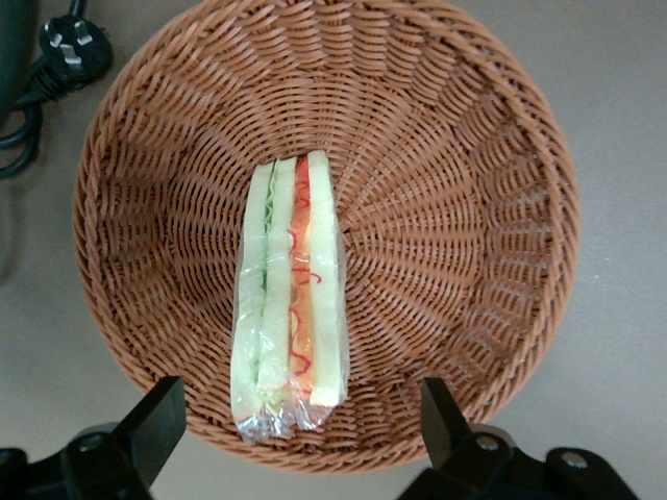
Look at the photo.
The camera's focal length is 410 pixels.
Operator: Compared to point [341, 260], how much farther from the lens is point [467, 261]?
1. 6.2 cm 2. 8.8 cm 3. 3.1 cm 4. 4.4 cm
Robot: 4
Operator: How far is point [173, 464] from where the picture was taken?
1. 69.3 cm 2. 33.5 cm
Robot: 2
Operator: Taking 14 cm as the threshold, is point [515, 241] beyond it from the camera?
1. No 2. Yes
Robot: 2
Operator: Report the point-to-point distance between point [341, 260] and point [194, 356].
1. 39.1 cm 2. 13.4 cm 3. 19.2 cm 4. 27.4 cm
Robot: 2
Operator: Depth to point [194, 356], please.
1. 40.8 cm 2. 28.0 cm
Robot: 2
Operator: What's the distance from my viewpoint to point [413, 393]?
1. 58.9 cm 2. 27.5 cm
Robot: 2
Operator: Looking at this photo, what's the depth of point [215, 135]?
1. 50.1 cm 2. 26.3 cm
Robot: 2
